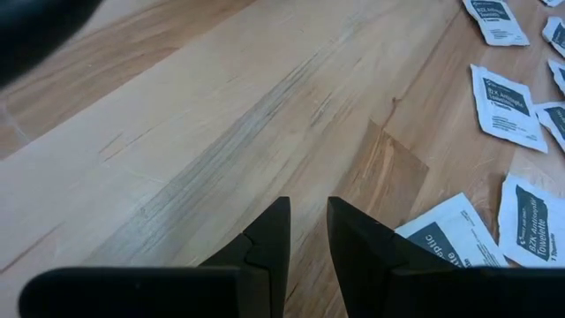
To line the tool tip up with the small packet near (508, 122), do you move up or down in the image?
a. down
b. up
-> b.
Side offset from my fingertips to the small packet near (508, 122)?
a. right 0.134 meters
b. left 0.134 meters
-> a.
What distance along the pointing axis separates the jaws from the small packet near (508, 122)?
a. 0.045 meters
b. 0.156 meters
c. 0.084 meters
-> c.
